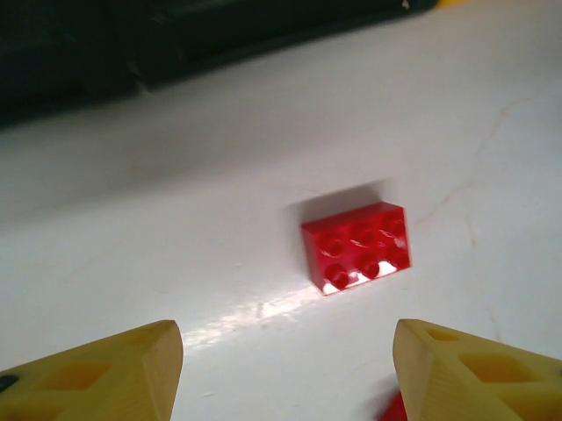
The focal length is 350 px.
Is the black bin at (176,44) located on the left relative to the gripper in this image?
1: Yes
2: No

1

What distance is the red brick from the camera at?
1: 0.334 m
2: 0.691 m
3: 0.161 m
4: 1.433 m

3

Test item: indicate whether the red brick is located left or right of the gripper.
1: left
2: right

2

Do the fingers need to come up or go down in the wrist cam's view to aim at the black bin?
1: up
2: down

1

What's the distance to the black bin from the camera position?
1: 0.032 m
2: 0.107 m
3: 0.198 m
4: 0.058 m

2

